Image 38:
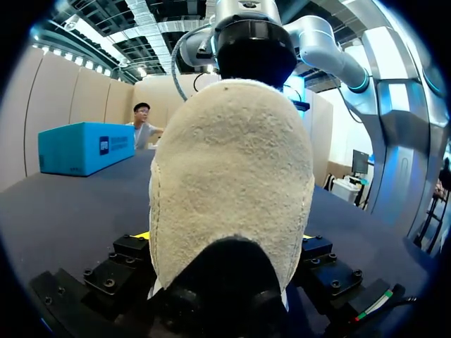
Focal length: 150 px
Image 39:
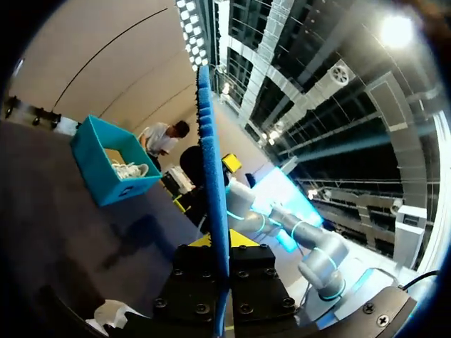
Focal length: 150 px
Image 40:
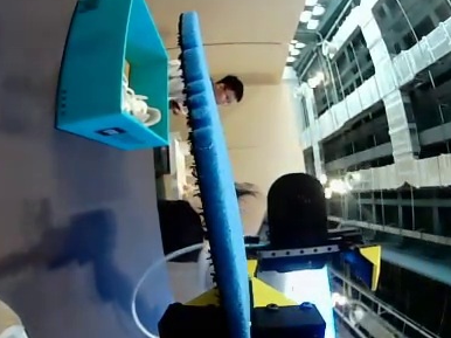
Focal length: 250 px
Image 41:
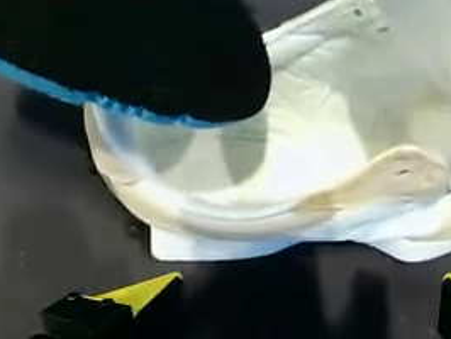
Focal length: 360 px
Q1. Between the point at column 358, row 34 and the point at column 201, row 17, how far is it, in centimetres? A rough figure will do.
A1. 7 centimetres

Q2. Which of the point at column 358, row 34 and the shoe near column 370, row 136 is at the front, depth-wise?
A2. the point at column 358, row 34

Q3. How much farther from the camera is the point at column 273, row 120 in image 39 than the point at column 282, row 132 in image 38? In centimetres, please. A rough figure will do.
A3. 610 centimetres

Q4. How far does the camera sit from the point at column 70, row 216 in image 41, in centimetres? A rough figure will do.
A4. 23 centimetres

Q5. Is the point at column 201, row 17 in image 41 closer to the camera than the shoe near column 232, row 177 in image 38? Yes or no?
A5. no

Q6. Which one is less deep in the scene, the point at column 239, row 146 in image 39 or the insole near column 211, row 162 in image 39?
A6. the insole near column 211, row 162 in image 39

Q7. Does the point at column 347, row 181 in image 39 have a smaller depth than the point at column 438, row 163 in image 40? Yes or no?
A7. no

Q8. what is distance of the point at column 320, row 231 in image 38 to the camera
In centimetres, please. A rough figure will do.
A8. 16 centimetres

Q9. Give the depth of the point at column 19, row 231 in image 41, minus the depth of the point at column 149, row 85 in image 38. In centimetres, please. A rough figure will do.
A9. -184 centimetres

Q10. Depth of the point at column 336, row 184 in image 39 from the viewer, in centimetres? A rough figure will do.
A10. 523 centimetres

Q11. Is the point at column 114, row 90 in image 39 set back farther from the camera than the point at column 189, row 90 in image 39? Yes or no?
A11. no

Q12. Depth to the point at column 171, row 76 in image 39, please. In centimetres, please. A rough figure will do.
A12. 187 centimetres

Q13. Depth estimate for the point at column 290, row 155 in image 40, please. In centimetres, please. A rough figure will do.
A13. 252 centimetres

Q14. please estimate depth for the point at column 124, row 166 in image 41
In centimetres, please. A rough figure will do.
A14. 12 centimetres

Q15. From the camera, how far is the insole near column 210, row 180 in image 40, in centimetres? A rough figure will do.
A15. 7 centimetres

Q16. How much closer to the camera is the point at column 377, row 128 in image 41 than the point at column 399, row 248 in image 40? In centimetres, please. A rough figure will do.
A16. 410 centimetres

